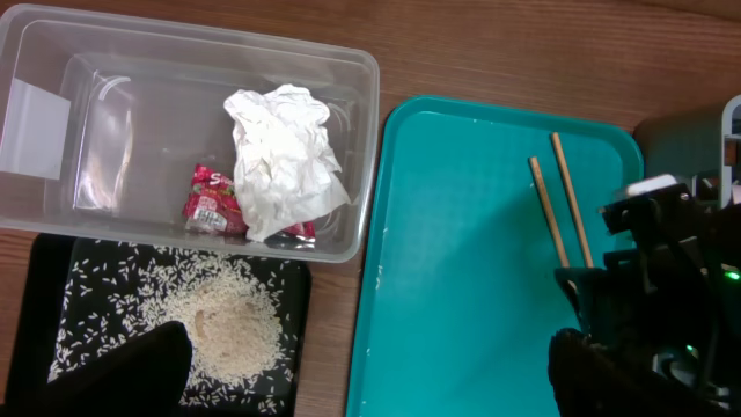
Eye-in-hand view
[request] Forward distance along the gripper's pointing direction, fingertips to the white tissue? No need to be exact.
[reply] Approximately 27 cm.
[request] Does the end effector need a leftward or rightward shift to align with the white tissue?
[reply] Left, that's it.
